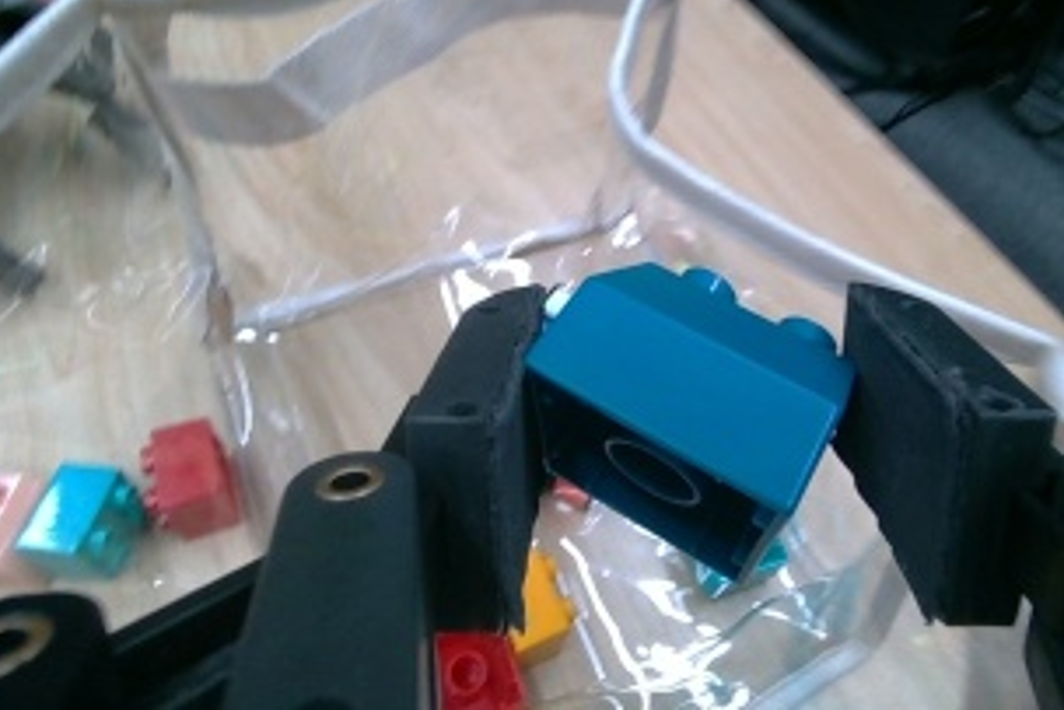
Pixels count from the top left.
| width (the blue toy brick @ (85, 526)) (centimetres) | 3.1 |
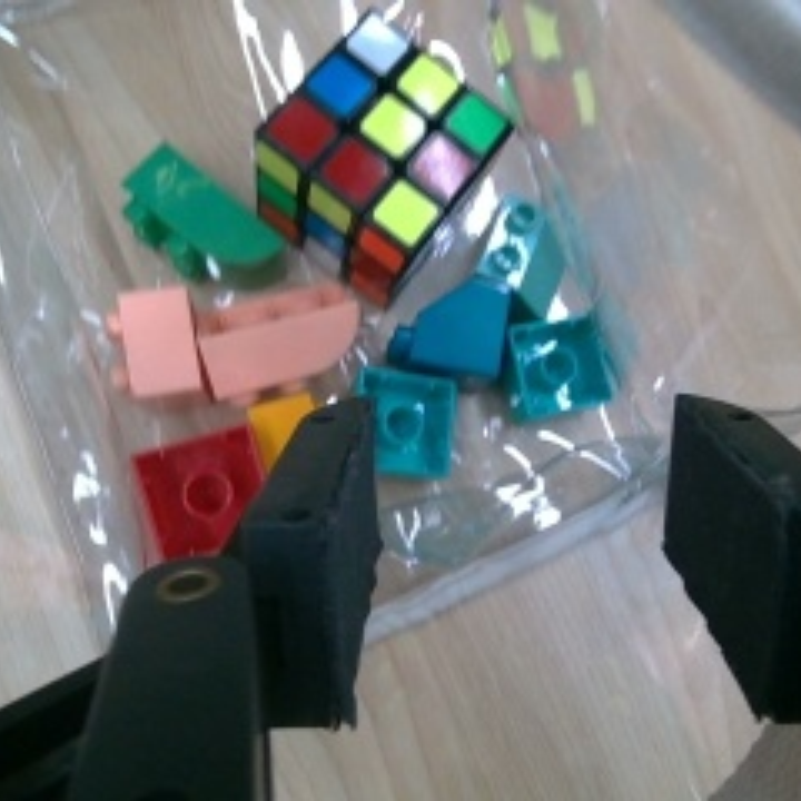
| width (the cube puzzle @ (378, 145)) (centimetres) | 5.3 |
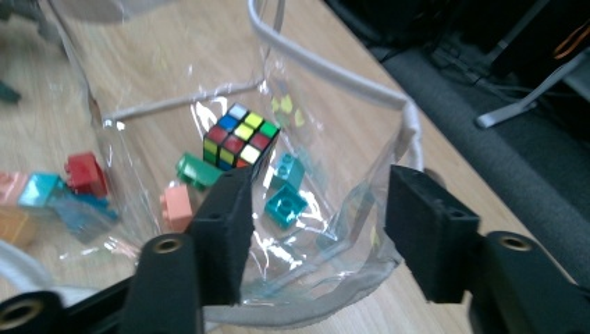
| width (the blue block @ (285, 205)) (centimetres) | 3.4 |
